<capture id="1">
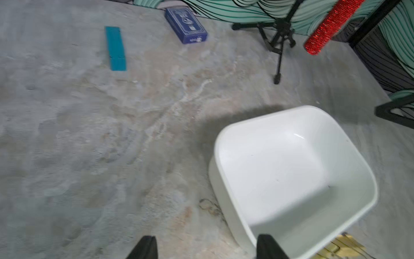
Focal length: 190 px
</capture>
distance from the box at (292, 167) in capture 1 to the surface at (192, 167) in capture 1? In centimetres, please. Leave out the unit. 17.9
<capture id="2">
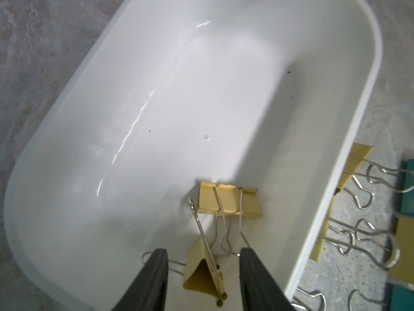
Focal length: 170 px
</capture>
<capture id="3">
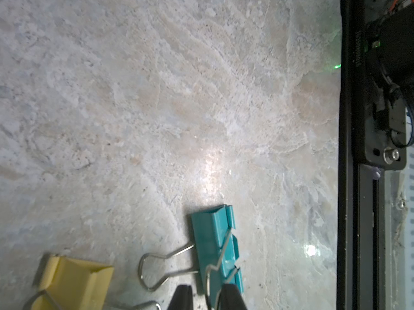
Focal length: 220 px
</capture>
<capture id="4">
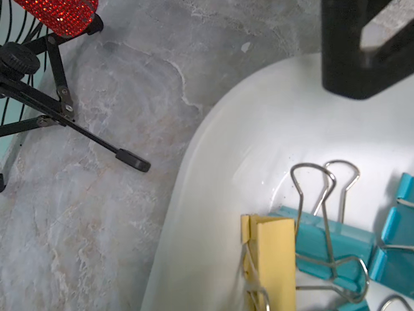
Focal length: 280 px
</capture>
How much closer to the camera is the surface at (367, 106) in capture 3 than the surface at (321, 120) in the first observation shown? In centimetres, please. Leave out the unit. 16.1
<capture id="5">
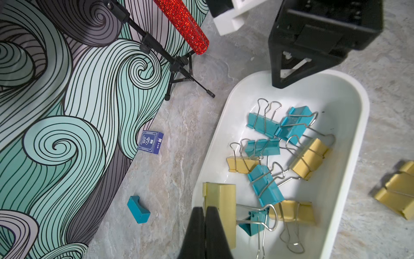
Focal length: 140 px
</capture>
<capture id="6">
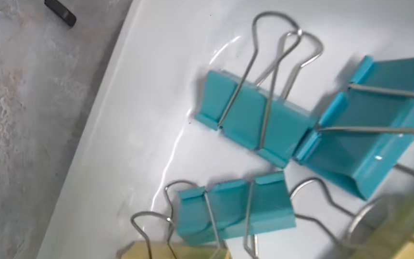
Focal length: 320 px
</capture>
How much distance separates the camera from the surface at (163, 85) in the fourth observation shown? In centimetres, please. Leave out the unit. 25.5
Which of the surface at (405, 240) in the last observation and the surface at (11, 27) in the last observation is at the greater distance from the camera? surface at (11, 27) in the last observation
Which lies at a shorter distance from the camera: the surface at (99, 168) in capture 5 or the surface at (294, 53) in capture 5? surface at (294, 53) in capture 5
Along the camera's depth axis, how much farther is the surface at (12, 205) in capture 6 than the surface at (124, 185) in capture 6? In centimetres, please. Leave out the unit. 5.0
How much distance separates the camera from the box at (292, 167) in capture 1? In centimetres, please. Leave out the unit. 33.5
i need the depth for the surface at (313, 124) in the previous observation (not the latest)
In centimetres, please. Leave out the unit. 21.8
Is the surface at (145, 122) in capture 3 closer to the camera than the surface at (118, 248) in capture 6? Yep.
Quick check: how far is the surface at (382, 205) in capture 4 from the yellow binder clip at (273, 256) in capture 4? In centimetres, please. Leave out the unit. 6.0
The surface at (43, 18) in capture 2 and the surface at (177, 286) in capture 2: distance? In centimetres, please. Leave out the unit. 28.0
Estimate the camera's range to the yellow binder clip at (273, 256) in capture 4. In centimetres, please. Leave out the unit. 12.1
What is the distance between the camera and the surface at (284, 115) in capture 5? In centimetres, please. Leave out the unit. 24.3
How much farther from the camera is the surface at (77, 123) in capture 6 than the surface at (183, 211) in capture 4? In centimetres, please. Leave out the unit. 9.2
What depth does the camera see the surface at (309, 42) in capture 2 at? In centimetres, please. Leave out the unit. 15.5
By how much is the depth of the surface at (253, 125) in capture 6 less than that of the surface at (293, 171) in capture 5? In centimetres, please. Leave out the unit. 5.2
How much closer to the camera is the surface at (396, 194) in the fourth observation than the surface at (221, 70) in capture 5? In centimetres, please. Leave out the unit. 25.6
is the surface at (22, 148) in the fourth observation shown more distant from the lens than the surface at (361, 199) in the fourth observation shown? Yep.
